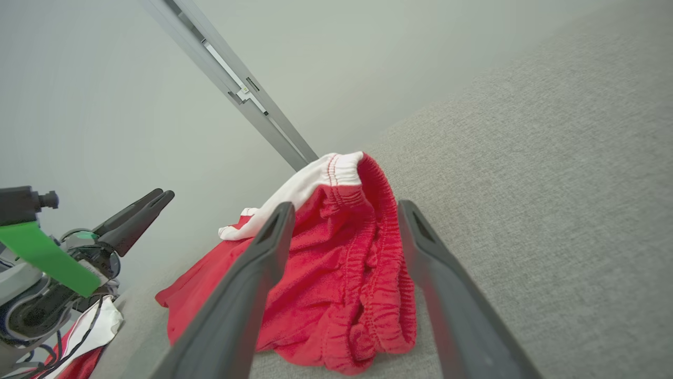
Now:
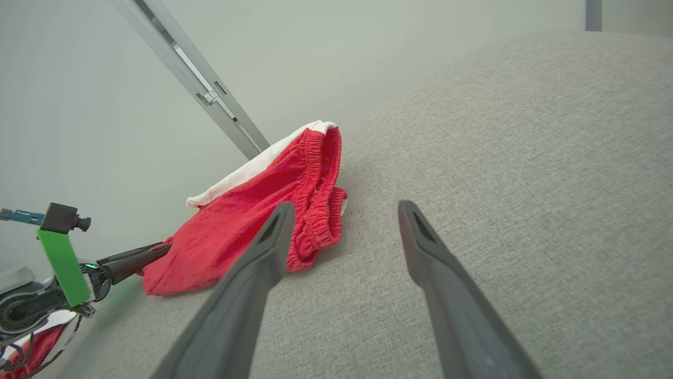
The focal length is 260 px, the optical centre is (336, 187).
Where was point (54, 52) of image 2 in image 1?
[86, 58]
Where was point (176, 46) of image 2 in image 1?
[207, 43]
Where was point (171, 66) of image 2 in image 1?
[201, 63]
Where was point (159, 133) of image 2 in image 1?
[194, 135]
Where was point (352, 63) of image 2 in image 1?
[399, 46]
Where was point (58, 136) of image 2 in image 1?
[99, 142]
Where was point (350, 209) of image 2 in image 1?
hidden
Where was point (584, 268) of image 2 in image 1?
out of view
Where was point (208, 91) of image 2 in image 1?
[240, 89]
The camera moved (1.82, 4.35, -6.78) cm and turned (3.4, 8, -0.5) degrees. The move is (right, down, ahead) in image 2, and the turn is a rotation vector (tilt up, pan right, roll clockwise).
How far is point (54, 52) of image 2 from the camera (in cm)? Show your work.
Match in image 1: (86, 58)
Lens distortion: too large to triangulate
Depth by eye: about 53.4 cm
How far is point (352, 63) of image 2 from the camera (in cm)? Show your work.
Match in image 1: (399, 46)
Lens distortion: small
Corrected for the turn = (399, 46) rotated by (-3.4, -8, 0.5) degrees = (361, 69)
Disparity in x = 361 - 352 = 9 px, too small to triangulate
Depth by eye: about 64.1 cm
